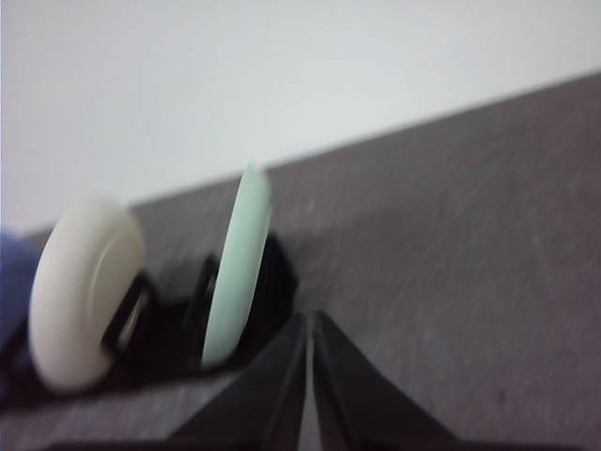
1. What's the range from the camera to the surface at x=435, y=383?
Roughly 349 mm from the viewpoint.
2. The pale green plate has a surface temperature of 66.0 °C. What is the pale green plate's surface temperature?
The pale green plate's surface temperature is 66.0 °C.
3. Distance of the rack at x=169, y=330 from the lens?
Depth: 504 mm.
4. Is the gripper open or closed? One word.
Closed
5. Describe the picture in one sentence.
A dark gripper is above a dark grey surface with light spots, near a black rack holding upright plates in pale green, pale beige and blue.
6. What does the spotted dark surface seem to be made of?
Some kind of fabric
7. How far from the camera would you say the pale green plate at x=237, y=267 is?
Roughly 319 mm from the viewpoint.
